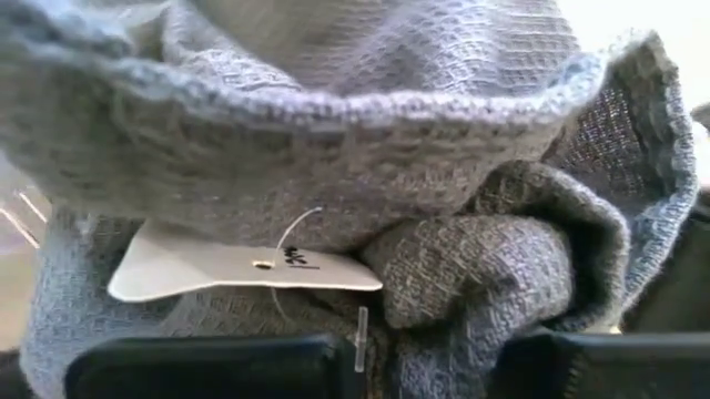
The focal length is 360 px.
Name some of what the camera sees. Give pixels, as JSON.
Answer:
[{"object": "grey towel", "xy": [366, 144]}, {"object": "paper tag", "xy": [240, 269]}]

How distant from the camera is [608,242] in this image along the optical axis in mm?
71

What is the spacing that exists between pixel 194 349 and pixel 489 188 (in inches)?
2.41

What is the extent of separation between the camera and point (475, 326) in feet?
0.205

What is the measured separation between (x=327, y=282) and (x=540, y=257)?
4.1 centimetres

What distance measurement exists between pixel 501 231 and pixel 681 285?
141mm

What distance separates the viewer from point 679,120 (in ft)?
0.247

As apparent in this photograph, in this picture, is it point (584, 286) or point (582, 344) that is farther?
point (584, 286)

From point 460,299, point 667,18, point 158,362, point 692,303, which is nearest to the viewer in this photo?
point 158,362

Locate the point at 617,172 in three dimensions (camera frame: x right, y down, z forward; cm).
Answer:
(6.1, -0.7, 8.5)

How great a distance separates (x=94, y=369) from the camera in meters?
0.035

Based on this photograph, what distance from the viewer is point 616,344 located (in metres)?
0.036

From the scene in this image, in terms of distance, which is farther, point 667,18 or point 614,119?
point 667,18

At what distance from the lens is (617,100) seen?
0.264 feet

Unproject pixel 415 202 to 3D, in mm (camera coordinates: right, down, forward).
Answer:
(11, 0, 73)

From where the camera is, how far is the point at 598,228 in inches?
2.82

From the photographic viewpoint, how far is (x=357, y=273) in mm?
73
